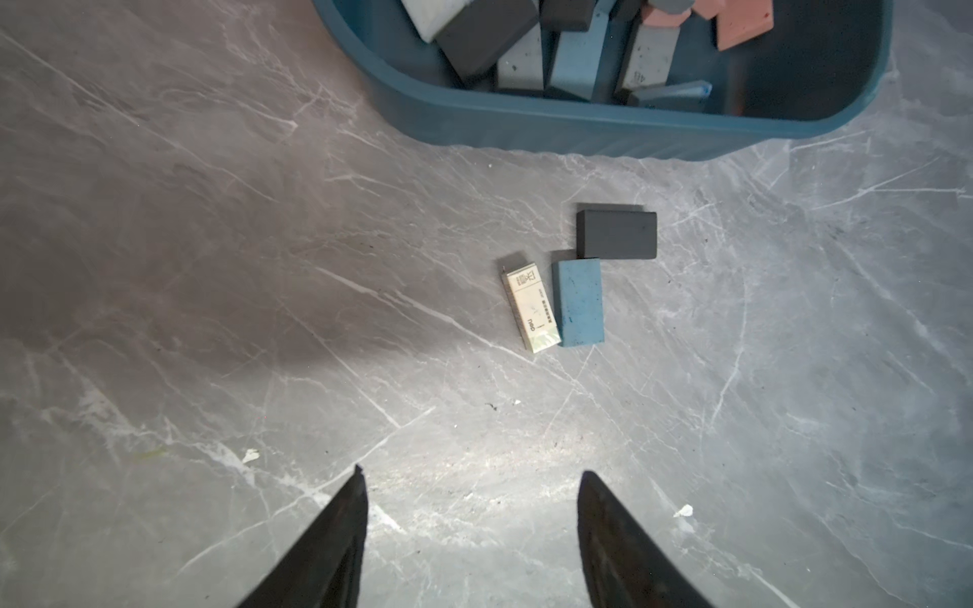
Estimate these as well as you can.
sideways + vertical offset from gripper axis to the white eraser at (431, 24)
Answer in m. Left by 0.022 meters, up by 0.125 meters.
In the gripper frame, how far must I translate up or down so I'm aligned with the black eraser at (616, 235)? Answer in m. Up by 0.032 meters.
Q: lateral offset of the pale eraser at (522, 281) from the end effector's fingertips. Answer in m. Right by 0.024 meters.
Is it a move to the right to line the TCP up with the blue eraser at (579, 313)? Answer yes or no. Yes.
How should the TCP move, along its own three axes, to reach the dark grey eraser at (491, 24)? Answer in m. Right by 0.008 meters, up by 0.124 meters, forward by 0.138 meters.
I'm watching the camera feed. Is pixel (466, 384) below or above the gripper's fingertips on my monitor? Above.
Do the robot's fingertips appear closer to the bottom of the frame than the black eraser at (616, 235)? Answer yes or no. Yes.
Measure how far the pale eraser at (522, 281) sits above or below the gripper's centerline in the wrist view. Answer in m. Up by 0.016 meters.
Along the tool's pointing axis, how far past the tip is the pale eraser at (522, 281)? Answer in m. About 0.099 meters.
